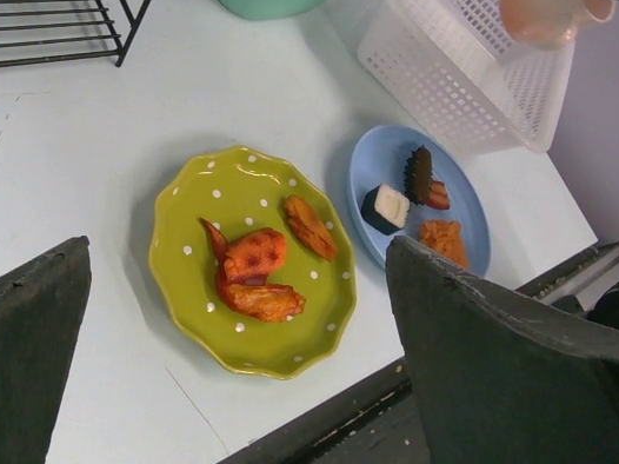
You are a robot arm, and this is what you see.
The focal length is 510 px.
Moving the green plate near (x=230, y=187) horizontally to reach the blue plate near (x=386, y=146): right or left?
right
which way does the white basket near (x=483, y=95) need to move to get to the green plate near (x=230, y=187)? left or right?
left
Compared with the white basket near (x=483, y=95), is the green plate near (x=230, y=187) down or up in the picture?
down
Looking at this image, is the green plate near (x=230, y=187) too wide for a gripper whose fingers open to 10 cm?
yes
